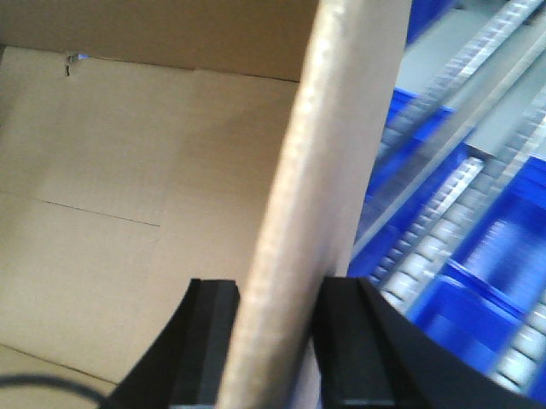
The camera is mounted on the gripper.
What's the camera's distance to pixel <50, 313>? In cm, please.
Somewhere near 34.0 centimetres.
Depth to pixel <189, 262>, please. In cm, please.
Around 33.0 centimetres.
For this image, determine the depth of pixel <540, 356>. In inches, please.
18.6 inches, roughly.
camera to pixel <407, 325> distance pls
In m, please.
About 0.087 metres from the camera.
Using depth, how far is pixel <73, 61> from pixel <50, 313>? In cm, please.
About 22.2 centimetres apart.
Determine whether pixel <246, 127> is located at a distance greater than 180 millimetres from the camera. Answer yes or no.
yes
